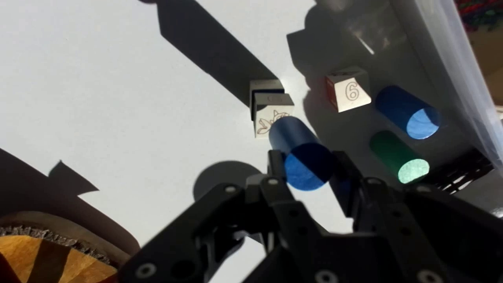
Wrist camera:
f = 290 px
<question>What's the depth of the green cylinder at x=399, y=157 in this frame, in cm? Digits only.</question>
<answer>26.7</answer>
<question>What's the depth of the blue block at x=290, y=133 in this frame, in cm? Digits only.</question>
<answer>18.2</answer>
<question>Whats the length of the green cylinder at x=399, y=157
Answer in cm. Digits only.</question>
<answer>6.3</answer>
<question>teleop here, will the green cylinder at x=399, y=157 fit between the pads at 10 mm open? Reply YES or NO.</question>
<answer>NO.</answer>
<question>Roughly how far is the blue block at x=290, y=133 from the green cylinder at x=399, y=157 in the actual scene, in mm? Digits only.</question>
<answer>141</answer>
